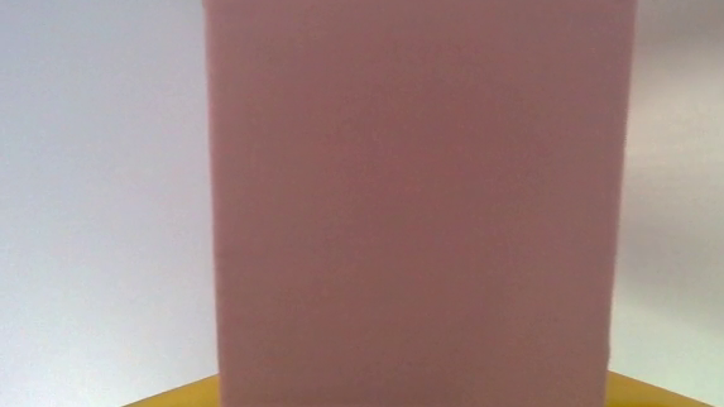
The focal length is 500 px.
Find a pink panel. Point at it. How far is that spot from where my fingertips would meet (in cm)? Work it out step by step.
Where the fingertips would meet: at (412, 371), depth ~ 9.4 cm
Pink panel: at (417, 223), depth ~ 5.2 cm
Forward = object depth - fingertip depth = 5.2 - 9.4 = -4.2 cm
Right of the fingertips ~ 0.0 cm
Down from the fingertips ~ -3.2 cm
Distance = sqrt(forward**2 + right**2 + down**2) = sqrt((-4.2)**2 + 0.0**2 + (-3.2)**2) = 5.3 cm
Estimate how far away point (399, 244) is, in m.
0.052
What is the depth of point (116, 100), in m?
0.641
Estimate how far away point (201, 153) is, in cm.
67.4
